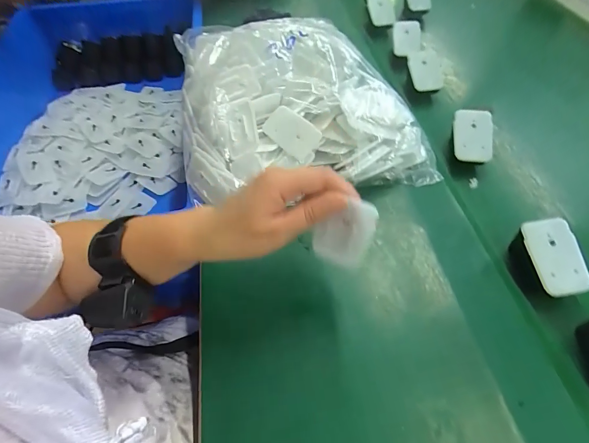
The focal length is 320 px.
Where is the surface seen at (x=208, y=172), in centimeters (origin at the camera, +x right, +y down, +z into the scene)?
(-9.5, -5.5, 35.2)

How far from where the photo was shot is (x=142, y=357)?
14.21 inches

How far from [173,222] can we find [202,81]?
0.238m

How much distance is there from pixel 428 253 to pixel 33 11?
0.858m

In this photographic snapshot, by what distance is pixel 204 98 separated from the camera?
375 mm

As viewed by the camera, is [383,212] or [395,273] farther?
[383,212]

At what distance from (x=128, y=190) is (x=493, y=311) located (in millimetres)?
554

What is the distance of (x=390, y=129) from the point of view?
366mm

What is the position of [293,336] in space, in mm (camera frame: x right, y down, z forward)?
(-1, 110, 304)

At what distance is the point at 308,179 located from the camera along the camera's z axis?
22.3 centimetres

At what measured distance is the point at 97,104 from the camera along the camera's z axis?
2.081 feet

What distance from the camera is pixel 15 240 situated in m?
0.242

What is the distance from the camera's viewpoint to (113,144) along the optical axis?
575 millimetres

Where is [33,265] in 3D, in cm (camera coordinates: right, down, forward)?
(-20.8, 3.5, 25.2)

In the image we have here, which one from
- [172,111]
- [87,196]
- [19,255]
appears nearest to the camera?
[19,255]

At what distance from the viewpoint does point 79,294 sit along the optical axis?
11.34 inches

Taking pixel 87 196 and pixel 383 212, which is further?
pixel 87 196

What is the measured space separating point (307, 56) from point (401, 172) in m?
0.188

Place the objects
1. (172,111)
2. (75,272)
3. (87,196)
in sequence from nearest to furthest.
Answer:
(75,272) → (87,196) → (172,111)

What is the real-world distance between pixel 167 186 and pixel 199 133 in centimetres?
21.9

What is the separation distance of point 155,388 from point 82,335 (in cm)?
12.8

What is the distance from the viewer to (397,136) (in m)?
0.366

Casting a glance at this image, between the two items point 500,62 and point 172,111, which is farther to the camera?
point 500,62
